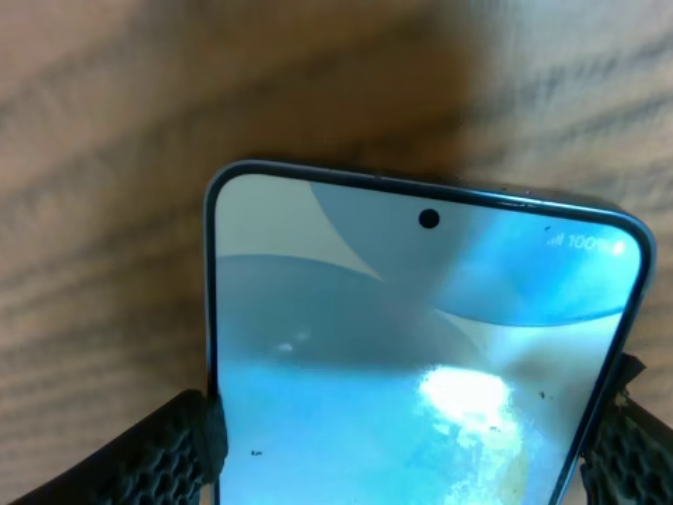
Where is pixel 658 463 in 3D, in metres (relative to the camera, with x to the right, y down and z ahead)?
(0.047, 0.031, 0.062)

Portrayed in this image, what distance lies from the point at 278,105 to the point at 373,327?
0.043 m

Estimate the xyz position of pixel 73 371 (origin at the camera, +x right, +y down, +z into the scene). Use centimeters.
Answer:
(-5.9, 2.7, 10.8)

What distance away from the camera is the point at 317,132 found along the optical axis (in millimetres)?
78

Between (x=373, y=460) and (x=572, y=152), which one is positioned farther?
(x=373, y=460)

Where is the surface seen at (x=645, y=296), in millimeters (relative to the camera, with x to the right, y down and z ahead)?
(58, 8, 81)

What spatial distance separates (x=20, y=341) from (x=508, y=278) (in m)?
0.105

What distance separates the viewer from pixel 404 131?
76 millimetres

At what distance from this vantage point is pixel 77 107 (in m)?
0.083

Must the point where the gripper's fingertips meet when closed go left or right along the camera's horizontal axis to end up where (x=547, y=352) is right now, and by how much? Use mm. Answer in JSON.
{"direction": "right", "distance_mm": 31}

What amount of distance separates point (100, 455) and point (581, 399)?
0.083 m

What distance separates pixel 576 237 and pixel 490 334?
0.023m

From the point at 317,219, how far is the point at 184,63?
0.033m

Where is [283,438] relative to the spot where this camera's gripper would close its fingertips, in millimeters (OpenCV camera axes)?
(-19, 5, 3)

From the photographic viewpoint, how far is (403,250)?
0.079 m

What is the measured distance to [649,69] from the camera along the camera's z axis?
6.6 cm

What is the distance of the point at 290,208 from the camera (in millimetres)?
80

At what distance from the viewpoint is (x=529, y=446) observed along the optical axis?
8.9cm

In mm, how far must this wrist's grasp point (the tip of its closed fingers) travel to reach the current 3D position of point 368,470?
13

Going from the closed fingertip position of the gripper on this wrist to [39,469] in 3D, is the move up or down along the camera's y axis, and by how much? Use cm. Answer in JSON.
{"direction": "down", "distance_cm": 2.2}

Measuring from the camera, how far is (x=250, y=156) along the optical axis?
0.082m

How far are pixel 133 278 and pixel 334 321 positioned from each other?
0.042m

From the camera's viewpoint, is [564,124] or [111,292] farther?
[111,292]

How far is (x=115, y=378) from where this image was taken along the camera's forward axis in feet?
0.351
